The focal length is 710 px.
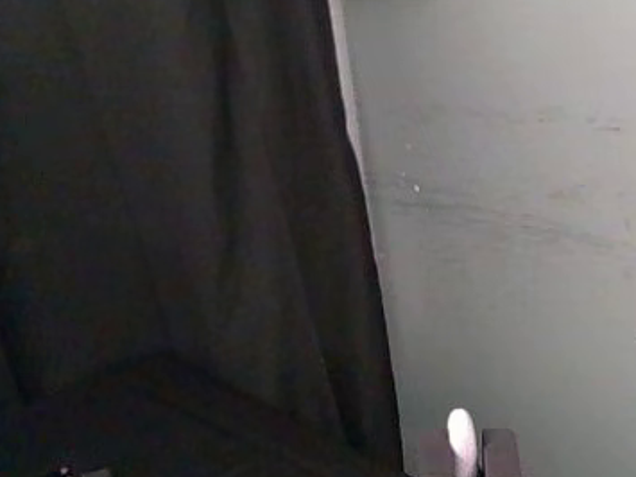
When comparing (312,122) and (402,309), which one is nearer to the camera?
(312,122)

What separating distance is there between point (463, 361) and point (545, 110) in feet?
1.310

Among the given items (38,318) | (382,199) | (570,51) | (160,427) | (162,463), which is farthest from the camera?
(382,199)

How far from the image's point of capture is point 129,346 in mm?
1017

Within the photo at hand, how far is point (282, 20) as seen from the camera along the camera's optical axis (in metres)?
0.940

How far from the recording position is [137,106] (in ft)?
3.041

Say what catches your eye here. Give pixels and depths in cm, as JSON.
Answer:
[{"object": "dark curtain", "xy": [77, 115], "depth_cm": 90.1}]

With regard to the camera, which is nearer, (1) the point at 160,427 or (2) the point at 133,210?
(1) the point at 160,427

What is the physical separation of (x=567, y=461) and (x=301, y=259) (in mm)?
460

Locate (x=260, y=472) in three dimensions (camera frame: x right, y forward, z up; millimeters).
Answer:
(-54, 732, -231)

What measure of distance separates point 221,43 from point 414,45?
0.256m

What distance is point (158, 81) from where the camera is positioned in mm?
926

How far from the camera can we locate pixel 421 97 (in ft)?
2.954

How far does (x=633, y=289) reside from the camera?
759 millimetres

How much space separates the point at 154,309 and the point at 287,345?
200 mm

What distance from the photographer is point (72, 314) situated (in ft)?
3.176

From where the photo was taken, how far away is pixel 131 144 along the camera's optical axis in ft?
3.076

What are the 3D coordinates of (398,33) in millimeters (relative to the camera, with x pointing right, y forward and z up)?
(104, 893, 266)
